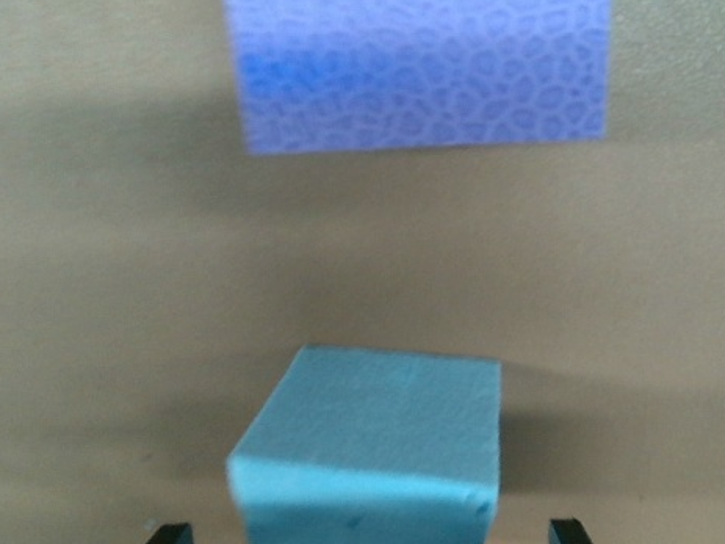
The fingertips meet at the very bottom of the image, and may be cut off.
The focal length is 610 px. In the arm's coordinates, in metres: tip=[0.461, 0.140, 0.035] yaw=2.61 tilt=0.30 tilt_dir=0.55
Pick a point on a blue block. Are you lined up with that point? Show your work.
Blue block: pixel (373, 44)
Going straight down, the gripper lands at: (374, 541)
Gap right in the picture ≈ -0.002 m
Gap up in the picture ≈ 0.124 m
Picture right, in the arm's axes = (cos(yaw), sin(yaw)) = (cos(2.61), sin(2.61)) = (-0.862, 0.507)
Picture up, in the arm's axes = (-sin(yaw), cos(yaw)) = (-0.507, -0.862)
Move = gap right × picture right + gap up × picture up = -0.002 × (-0.862, 0.507) + 0.124 × (-0.507, -0.862) = (-0.061, -0.108) m
Goal = tip + move = (0.461, 0.140) + (-0.061, -0.108) = (0.400, 0.032) m
Distance to move = √((-0.061)² + (-0.108)²) = 0.124 m
Lined up (within 0.02 m)? 0.124 ≥ 0.02, so no
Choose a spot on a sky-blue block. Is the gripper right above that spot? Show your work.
Sky-blue block: pixel (367, 466)
Going straight down, the gripper lands at: (374, 541)
Gap right in the picture ≈ 0.003 m
Gap up in the picture ≈ 0.035 m
Picture right, in the arm's axes = (cos(yaw), sin(yaw)) = (cos(2.61), sin(2.61)) = (-0.862, 0.507)
Picture up, in the arm's axes = (-sin(yaw), cos(yaw)) = (-0.507, -0.862)
Move = gap right × picture right + gap up × picture up = 0.003 × (-0.862, 0.507) + 0.035 × (-0.507, -0.862) = (-0.020, -0.029) m
Goal = tip + move = (0.461, 0.140) + (-0.020, -0.029) = (0.441, 0.111) m
Distance to move = √((-0.020)² + (-0.029)²) = 0.035 m
Lined up (within 0.02 m)? 0.035 ≥ 0.02, so no
